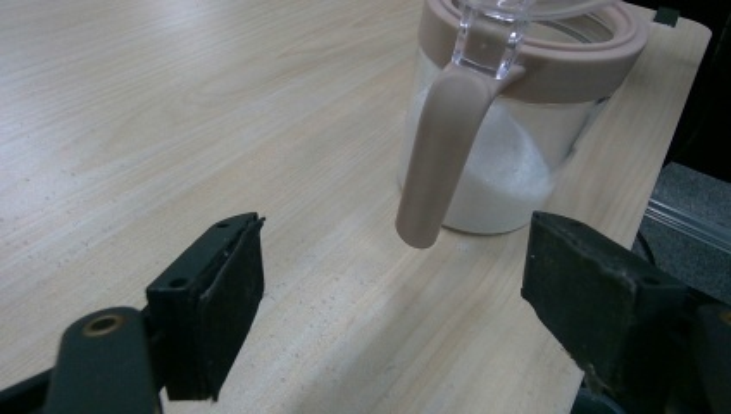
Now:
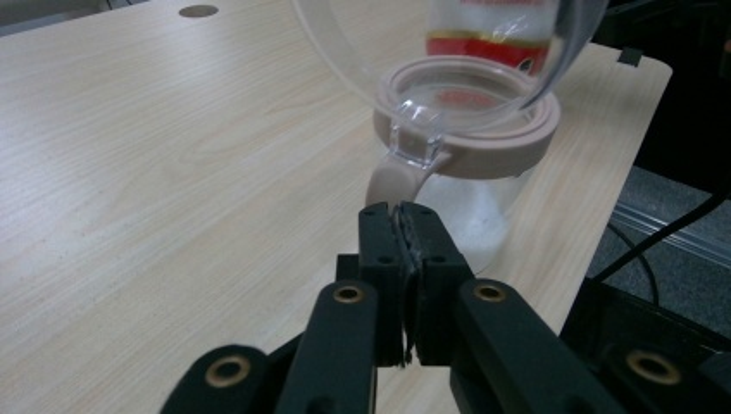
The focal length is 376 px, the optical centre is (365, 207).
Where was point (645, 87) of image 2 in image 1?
[685, 46]
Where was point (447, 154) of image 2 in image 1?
[520, 67]
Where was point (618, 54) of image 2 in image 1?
[653, 14]
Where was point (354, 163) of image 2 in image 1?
[376, 110]
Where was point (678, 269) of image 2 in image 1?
[679, 252]
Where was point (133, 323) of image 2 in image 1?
[133, 271]
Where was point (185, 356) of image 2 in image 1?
hidden
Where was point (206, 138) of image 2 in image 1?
[211, 80]
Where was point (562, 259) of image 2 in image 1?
[611, 217]
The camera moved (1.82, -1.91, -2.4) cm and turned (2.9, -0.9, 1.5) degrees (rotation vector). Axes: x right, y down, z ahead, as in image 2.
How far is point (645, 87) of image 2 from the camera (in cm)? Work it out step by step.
Match in image 1: (685, 46)
Lens distortion: small
Corrected for the turn = (685, 46) rotated by (-2.9, 0.9, -1.5) degrees = (684, 58)
Shift in x = 684 - 645 = 39 px
Pixels from centre = 684 - 365 = 319 px
Depth = (focal length * move right - pixels from centre * move ahead) / shift = (376 * 1.82 - 319 * (-2.4)) / 39 = (684.32 - (-765.6)) / 39 = 1449.92 / 39 = 37.2 cm
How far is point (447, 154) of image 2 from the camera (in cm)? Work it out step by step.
Match in image 1: (520, 67)
Lens distortion: small
Corrected for the turn = (520, 67) rotated by (-2.9, 0.9, -1.5) degrees = (521, 83)
Shift in x = 521 - 447 = 74 px
Pixels from centre = 521 - 365 = 156 px
Depth = (focal length * move right - pixels from centre * move ahead) / shift = (376 * 1.82 - 156 * (-2.4)) / 74 = (684.32 - (-374.4)) / 74 = 1058.72 / 74 = 14.3 cm
